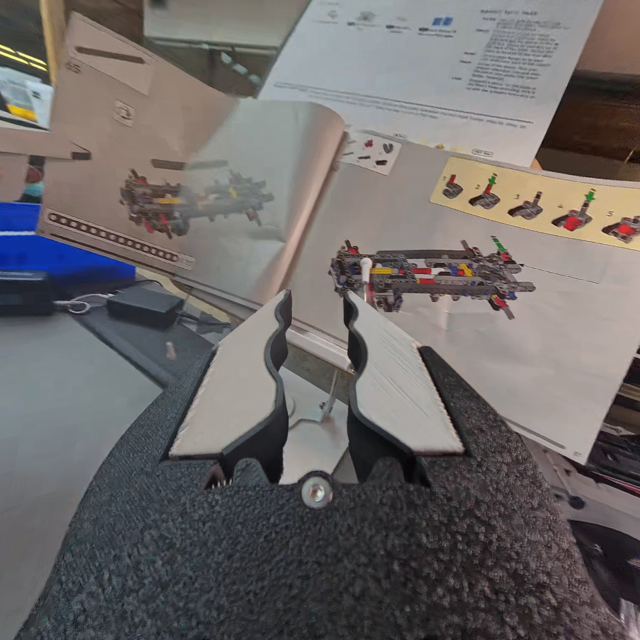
Between the instruction booklet at pixel x=467, y=311 and the spot at pixel x=120, y=142, which is nearer the lens? Answer in a sentence. In the comparison between the spot at pixel x=120, y=142 and the instruction booklet at pixel x=467, y=311, the closer to the camera is the instruction booklet at pixel x=467, y=311.
Between the spot at pixel x=592, y=506 and the spot at pixel x=87, y=255, which is nearer the lens? Answer in a sentence. In the comparison between the spot at pixel x=87, y=255 and the spot at pixel x=592, y=506, the closer to the camera is the spot at pixel x=592, y=506.
Between the spot at pixel x=632, y=262 and the larger printed sheet at pixel x=433, y=59, which is nearer the lens? Answer in a sentence. In the comparison between the larger printed sheet at pixel x=433, y=59 and the spot at pixel x=632, y=262, the closer to the camera is the spot at pixel x=632, y=262.
Between the spot at pixel x=52, y=48 and the spot at pixel x=480, y=455, which is nearer the lens? Answer in a sentence. In the comparison between the spot at pixel x=480, y=455 and the spot at pixel x=52, y=48, the closer to the camera is the spot at pixel x=480, y=455.
